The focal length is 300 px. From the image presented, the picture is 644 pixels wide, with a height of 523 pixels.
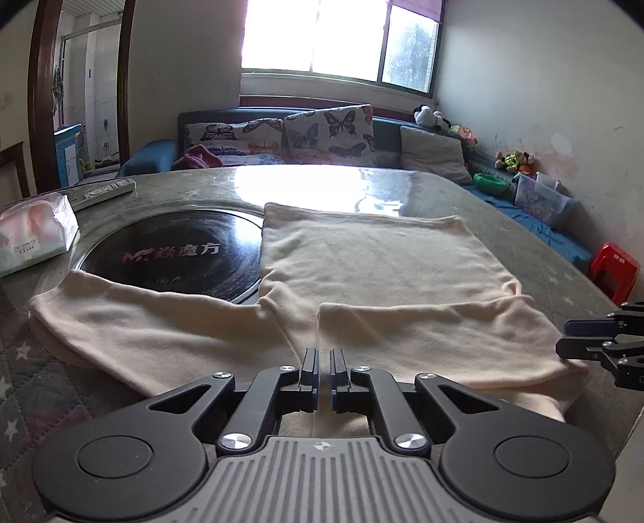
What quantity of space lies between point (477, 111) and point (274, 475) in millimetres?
3109

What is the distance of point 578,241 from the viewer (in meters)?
1.449

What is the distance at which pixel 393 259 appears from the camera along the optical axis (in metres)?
0.309

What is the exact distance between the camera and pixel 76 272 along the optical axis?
0.233m

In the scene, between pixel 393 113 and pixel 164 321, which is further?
pixel 393 113

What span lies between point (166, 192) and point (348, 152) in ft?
5.383

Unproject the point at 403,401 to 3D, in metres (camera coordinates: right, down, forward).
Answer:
(0.024, 0.035, 0.083)

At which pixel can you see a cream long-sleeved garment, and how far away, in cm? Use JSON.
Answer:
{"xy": [382, 262], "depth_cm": 30.3}

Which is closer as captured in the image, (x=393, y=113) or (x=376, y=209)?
(x=376, y=209)

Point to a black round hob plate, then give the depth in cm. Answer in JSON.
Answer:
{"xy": [181, 254], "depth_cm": 30.7}

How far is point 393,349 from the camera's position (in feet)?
0.645

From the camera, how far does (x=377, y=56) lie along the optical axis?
2352mm

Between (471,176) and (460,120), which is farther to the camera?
(460,120)

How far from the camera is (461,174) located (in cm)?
202.5

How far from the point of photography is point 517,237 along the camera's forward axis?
46.1 cm

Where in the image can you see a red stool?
[614, 270]

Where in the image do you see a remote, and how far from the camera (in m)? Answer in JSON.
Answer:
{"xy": [101, 193], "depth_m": 0.406}

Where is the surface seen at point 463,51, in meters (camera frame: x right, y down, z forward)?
(1.418, -2.342, 2.085)

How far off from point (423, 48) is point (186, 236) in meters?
3.461

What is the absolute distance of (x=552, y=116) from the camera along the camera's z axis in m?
1.502

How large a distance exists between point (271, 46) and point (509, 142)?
226.6cm
